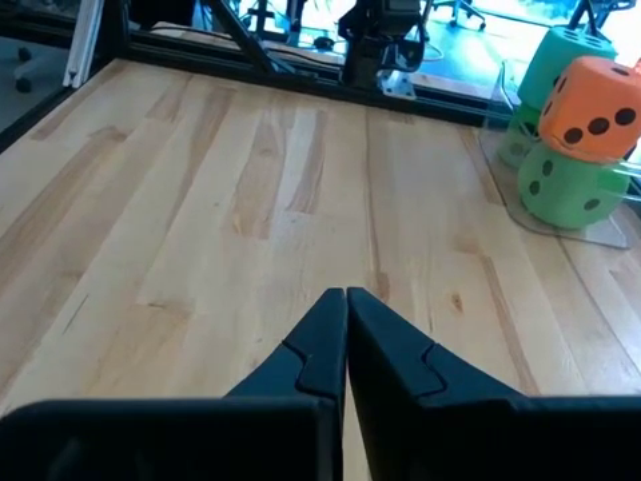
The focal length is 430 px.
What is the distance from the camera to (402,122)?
63.4 centimetres

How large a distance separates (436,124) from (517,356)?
40.1cm

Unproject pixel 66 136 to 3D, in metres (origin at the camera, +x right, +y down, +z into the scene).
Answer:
(-0.271, -0.110, 0.456)

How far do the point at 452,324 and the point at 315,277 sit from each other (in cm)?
11.9

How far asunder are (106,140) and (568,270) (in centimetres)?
50.4

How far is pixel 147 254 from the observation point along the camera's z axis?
35.6cm

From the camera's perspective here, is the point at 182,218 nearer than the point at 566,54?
Yes

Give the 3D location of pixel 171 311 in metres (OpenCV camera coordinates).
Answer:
(-0.110, 0.053, 0.319)

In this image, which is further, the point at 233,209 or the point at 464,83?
the point at 464,83

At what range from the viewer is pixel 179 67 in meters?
0.630

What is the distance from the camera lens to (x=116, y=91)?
1.812ft

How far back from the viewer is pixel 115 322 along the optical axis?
0.304 meters

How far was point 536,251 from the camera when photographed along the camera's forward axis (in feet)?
1.504

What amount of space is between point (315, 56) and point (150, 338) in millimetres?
543

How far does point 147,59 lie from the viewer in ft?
2.052

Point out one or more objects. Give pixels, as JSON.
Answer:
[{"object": "clear container", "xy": [593, 223]}]

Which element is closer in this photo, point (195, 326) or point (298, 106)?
point (195, 326)

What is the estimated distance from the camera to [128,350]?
0.951 ft
